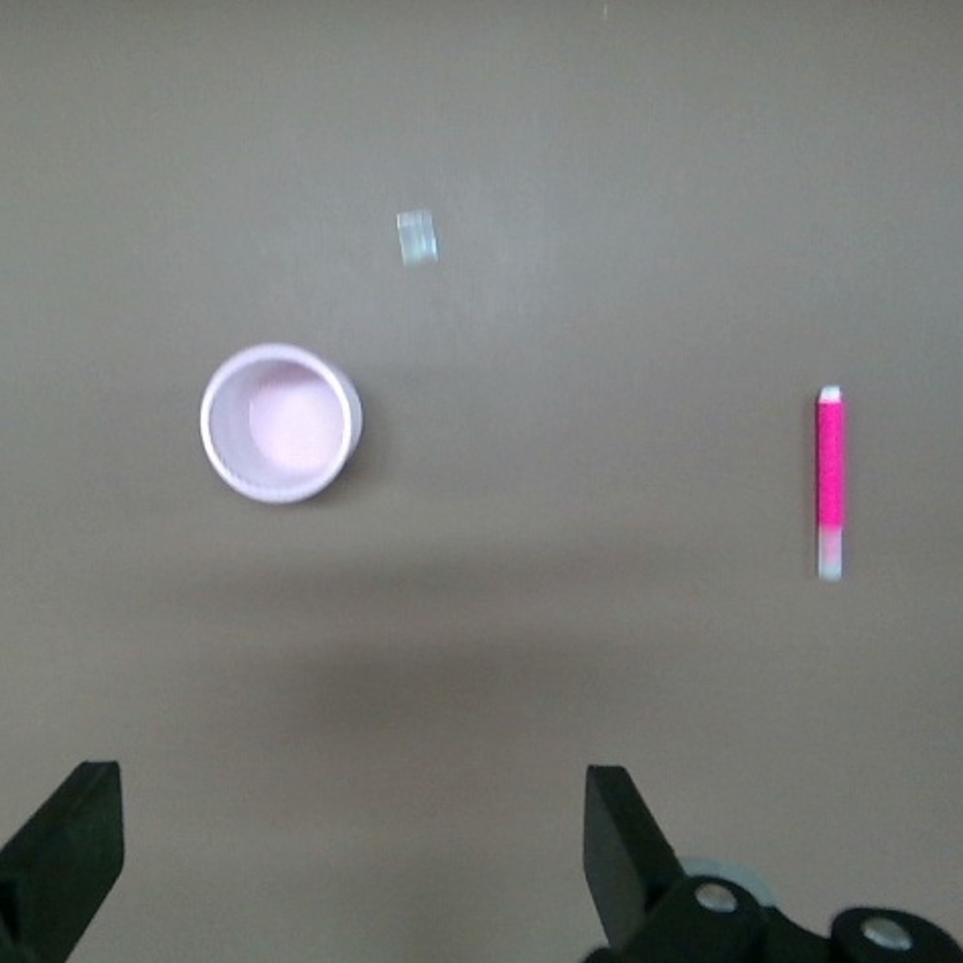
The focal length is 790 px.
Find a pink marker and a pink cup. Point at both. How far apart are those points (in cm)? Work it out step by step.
Pink marker: at (830, 485), depth ~ 53.7 cm
Pink cup: at (276, 422), depth ~ 54.5 cm
Difference in the image plane ~ 38.4 cm
Depth difference = 54.5 - 53.7 = 0.8 cm
Distance = sqrt(difference in the image plane**2 + depth difference**2) = sqrt(38.4**2 + 0.8**2) = 38.4 cm
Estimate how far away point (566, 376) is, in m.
0.540
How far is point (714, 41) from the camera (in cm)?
50.7
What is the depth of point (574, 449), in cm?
54.7
